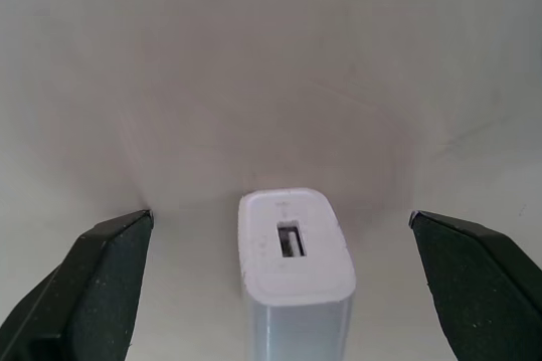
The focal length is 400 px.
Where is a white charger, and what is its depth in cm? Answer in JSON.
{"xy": [297, 284], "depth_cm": 8.0}
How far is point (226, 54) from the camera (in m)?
0.083
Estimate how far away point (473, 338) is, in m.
0.077
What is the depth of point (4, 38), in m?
0.079
